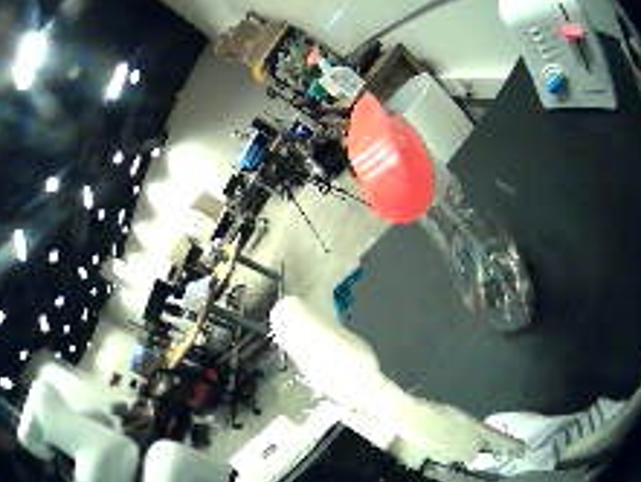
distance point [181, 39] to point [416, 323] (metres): 6.28
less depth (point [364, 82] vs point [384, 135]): point [384, 135]
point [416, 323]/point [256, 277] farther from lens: point [256, 277]
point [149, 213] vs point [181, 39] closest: point [181, 39]
